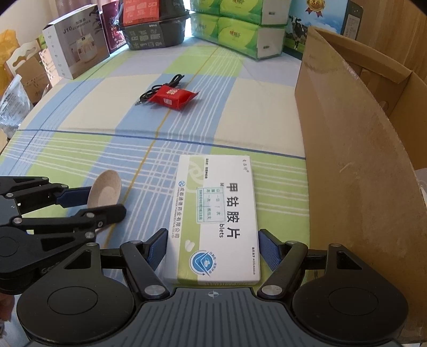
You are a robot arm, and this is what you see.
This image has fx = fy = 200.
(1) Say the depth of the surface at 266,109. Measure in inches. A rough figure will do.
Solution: 11 in
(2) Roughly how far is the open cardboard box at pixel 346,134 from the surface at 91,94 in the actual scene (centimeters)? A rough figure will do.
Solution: 42 cm
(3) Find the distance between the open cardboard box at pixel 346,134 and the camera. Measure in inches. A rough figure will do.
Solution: 4 in
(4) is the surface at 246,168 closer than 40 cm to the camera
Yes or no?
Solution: Yes
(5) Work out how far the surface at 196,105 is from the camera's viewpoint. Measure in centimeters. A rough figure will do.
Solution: 28 cm
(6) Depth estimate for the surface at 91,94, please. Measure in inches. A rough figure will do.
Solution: 13 in
